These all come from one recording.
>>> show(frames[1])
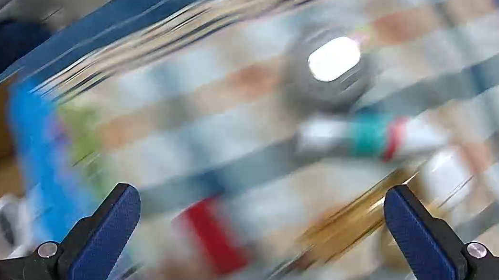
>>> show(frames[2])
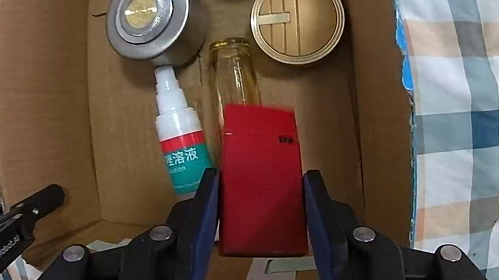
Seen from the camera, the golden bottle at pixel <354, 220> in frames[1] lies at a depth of 237 mm.
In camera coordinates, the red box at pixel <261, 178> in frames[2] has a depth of 111 mm.
